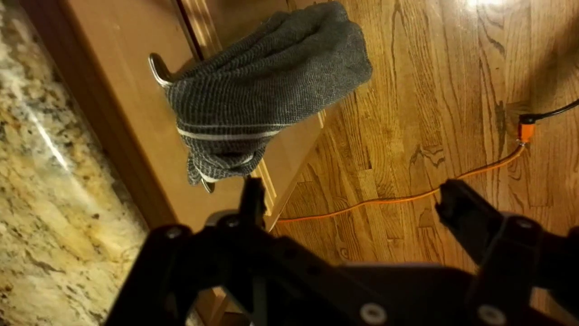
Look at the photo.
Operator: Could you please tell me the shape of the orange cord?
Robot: Long, thin and gently curved
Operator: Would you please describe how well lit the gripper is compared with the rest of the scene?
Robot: The gripper is very dark, almost a silhouette, while the rest of the scene is more brightly lit.
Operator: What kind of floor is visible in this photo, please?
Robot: A wood plank floor
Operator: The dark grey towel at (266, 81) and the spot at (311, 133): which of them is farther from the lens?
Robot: the spot at (311, 133)
